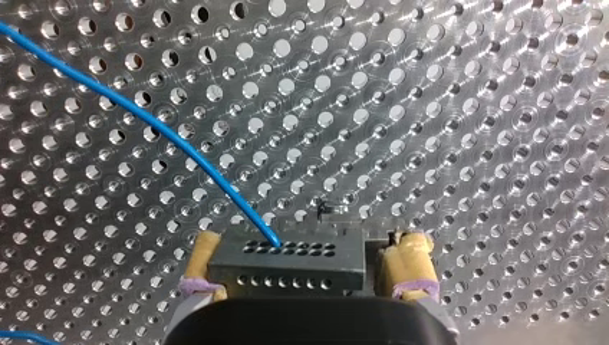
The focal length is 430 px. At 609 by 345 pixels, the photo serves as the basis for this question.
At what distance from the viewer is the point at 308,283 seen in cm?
15.1

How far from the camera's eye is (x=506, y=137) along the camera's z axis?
24.7cm

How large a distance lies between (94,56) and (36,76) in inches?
1.39

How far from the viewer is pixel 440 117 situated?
243 mm

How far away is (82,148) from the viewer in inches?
9.93

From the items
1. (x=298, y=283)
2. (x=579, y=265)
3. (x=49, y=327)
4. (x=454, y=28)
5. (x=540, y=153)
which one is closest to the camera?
(x=298, y=283)

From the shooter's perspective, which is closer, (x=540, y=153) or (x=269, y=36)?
(x=269, y=36)

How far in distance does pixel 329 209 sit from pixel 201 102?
3.80 inches

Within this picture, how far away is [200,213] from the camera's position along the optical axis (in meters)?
0.27

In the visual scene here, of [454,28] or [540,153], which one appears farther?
[540,153]

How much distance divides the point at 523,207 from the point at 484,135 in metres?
0.06

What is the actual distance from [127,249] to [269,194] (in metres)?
0.10

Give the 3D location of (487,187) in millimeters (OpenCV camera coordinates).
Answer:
(108, 2, 259)

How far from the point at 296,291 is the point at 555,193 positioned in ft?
0.62

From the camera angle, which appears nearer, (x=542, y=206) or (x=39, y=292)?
(x=542, y=206)

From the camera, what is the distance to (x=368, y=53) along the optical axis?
0.23m

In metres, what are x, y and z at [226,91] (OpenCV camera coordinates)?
(-0.044, -0.052, 0.239)

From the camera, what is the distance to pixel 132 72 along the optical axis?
0.23 metres

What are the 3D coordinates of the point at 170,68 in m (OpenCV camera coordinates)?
(-0.074, -0.063, 0.234)

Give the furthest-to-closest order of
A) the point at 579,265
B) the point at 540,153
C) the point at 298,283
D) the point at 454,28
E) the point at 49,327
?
1. the point at 49,327
2. the point at 579,265
3. the point at 540,153
4. the point at 454,28
5. the point at 298,283

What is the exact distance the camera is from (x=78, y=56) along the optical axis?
0.23 m

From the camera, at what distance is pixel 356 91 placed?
0.24 m

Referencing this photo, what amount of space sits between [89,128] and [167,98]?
0.05 meters
